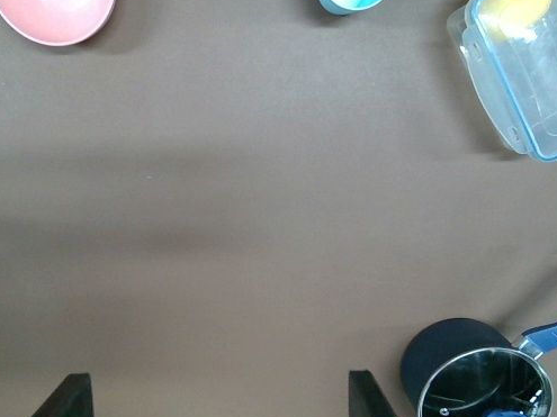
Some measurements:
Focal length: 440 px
[request] Give me the depth of the lidded pot at <481, 384>. No need to be exact.
[reply] 629 millimeters
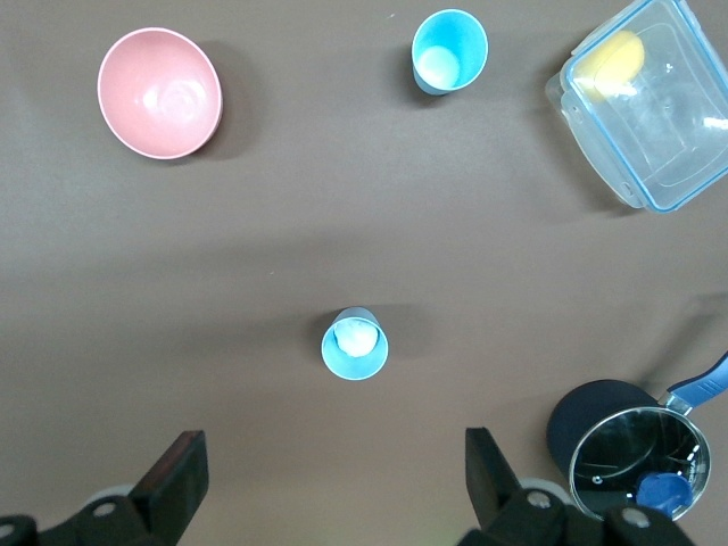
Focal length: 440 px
[request] Give me the depth of the surface at <59, 454>. No need to be exact.
[reply] 632 millimeters
